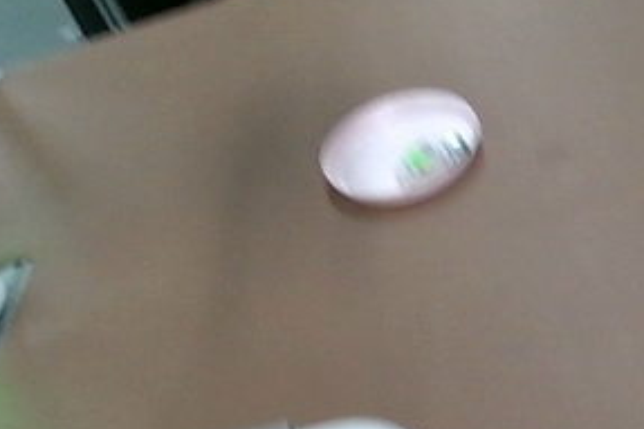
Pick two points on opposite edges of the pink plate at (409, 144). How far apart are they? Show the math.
Physical size ≈ 18.7 cm
Edge pixels: (323, 173), (478, 122)
Apparent size = √((478 - 323)² + (173 - 122)²) = 163 px
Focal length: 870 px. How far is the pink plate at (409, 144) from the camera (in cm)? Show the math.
Distance = focal length · physical size / apparent size = 870 · 18.7 / 163 = 99.8 cm
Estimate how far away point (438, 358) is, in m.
0.774
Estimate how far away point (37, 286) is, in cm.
101.6
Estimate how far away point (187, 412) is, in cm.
80.7
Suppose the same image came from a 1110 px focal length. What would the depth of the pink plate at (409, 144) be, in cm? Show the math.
Distance = focal length · physical size / apparent size = 1110 · 18.7 / 163 = 127.3 cm
